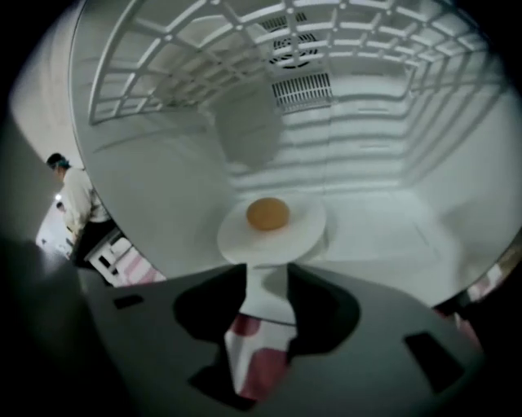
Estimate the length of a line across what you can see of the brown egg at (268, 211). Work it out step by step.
True size ~ 4.1 cm
Edge pixels: (268, 197), (268, 230)
Apparent size = 230 - 197 = 33 px
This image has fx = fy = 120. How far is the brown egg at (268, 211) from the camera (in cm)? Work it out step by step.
Distance from the camera = focal length * true size / apparent size = 120 * 4.1 / 33 = 14.9 cm
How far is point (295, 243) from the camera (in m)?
0.130
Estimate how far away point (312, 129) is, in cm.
16.8
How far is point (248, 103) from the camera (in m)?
0.167
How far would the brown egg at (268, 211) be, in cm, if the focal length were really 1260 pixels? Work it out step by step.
Distance from the camera = focal length * true size / apparent size = 1260 * 4.1 / 33 = 156.5 cm
